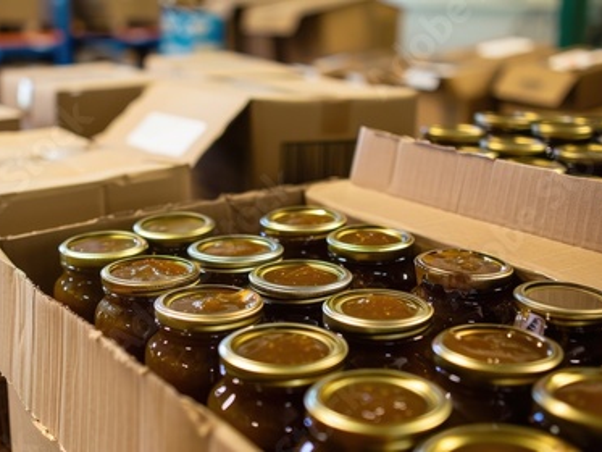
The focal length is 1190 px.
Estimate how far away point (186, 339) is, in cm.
66.8
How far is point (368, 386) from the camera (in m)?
0.61
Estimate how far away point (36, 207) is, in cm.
85.5
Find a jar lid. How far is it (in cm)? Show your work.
Location: (378, 405)
Endpoints: (304, 399), (451, 410)
Size in the image = √((451 − 304)² + (410 − 399)²) = 147 px
Real size ≈ 7.3 cm
Depth = focal length × real size ÷ size in the image = 1190 × 7.3 ÷ 147 = 59.1 cm
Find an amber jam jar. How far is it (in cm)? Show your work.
Location: (491, 370)
Endpoints: (436, 375), (562, 360)
Size in the image = √((562 − 436)² + (375 − 360)²) = 127 px
Real size ≈ 6.5 cm
Depth = focal length × real size ÷ size in the image = 1190 × 6.5 ÷ 127 = 60.9 cm
